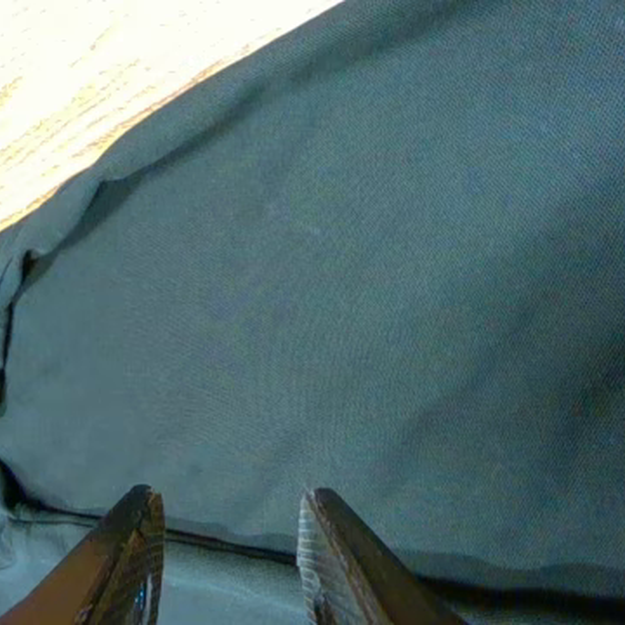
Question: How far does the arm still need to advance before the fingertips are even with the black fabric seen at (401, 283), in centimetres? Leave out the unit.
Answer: 10.8

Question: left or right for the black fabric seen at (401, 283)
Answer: right

